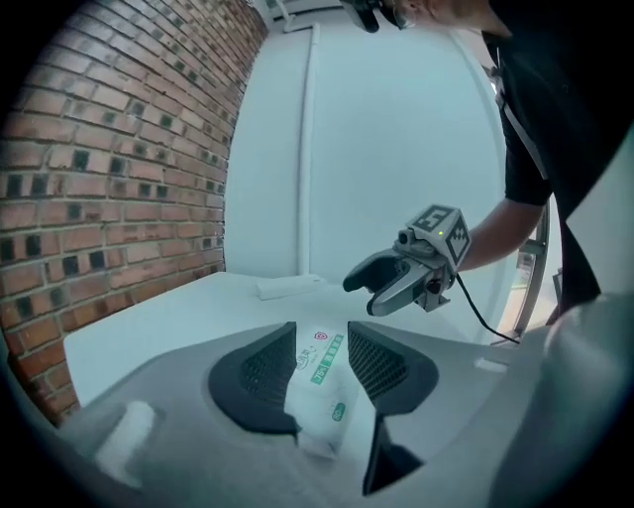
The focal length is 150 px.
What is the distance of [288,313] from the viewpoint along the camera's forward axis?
336 millimetres

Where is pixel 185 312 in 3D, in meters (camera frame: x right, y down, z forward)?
(-0.325, 0.153, 0.274)

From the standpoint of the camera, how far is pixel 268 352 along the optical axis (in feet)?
0.246

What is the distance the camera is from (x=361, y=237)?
0.531 meters

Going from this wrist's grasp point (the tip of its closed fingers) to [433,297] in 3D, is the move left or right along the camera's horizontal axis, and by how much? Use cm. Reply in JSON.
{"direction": "right", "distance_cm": 15.4}

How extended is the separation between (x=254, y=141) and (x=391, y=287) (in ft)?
2.508

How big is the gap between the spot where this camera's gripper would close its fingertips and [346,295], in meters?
0.357

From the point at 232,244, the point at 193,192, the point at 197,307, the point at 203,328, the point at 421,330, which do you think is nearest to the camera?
the point at 203,328

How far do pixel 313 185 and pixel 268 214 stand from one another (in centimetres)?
21.4

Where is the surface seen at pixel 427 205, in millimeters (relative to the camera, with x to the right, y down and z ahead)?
(393, -157, 472)

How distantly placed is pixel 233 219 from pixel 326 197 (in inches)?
16.89

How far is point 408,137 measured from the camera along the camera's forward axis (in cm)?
44.9

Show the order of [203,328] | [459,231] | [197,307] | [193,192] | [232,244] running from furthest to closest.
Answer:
[232,244], [193,192], [197,307], [203,328], [459,231]

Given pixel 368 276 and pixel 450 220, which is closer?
pixel 450 220

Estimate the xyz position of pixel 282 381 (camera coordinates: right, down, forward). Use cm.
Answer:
(-2.8, 9.8, 8.7)

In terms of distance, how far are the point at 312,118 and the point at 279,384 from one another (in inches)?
29.49

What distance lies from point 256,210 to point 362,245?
1.480 feet

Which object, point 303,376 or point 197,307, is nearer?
point 303,376

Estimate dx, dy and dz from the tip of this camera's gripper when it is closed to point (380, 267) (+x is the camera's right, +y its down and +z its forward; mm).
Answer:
(98, -20, 142)

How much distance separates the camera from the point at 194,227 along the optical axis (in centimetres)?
47.7

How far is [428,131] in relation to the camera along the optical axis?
427 millimetres

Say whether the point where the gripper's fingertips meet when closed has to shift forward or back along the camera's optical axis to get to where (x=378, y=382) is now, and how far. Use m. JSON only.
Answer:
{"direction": "back", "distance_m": 0.044}

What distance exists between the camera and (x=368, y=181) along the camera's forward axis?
0.502 meters

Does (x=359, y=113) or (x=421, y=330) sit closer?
(x=421, y=330)

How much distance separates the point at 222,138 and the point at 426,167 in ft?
2.855

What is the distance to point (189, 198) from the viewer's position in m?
0.436

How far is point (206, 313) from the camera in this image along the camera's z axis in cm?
29.1
